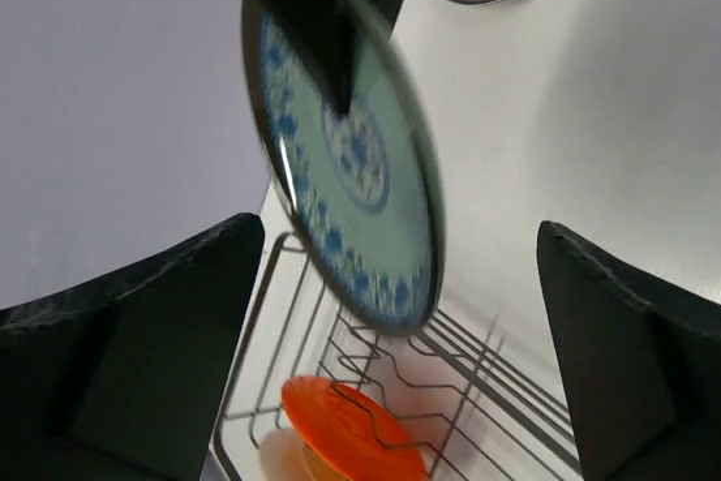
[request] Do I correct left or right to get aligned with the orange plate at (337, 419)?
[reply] left
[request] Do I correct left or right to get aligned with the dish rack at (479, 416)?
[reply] right
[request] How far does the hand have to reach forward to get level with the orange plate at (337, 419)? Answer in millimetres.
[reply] about 25 millimetres
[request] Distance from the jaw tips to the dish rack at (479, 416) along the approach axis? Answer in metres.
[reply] about 0.035 metres
